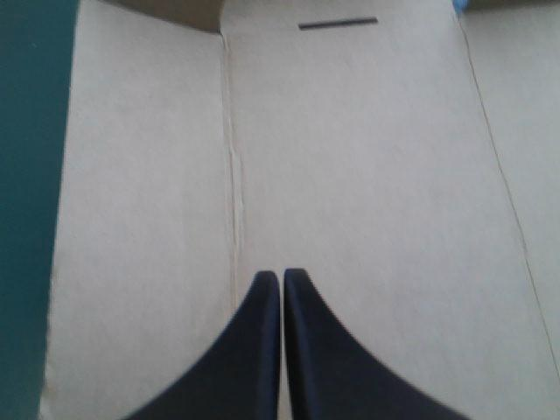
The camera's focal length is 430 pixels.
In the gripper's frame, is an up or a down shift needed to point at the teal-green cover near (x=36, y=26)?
up
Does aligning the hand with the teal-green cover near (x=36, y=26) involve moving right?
no
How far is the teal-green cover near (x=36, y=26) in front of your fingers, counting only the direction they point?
9.7 in
